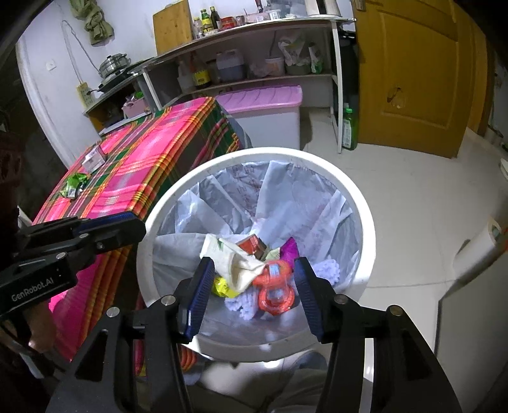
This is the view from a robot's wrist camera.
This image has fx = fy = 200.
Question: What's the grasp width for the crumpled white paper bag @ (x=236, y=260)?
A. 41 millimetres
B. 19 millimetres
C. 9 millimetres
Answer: A

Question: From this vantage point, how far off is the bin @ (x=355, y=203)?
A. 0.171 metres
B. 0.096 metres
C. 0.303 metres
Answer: A

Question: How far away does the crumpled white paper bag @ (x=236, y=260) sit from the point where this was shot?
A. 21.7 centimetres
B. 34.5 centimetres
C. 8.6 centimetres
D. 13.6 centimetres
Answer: A

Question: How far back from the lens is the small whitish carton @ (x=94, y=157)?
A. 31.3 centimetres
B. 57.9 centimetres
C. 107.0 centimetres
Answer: A

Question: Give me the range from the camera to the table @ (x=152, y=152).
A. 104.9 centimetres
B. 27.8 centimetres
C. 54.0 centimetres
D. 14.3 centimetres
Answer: B

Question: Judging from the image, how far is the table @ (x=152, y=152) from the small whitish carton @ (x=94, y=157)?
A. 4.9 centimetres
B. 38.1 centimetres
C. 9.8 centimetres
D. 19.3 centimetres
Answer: D

